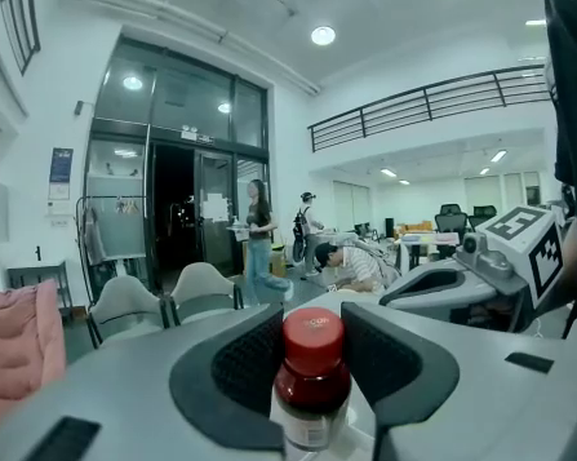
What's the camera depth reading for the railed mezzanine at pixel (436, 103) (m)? 3.01
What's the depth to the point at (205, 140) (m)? 3.68
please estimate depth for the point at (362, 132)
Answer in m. 4.44
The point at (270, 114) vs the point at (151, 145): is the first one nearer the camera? No.
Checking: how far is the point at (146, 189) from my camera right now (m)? 2.96
